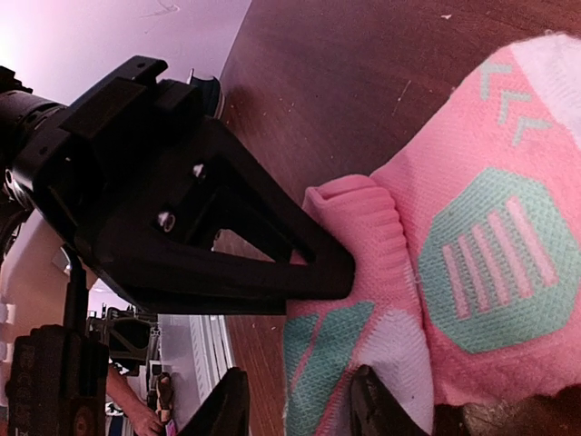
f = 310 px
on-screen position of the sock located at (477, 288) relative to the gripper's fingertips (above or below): Above.
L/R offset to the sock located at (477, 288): Right 4.8 cm.
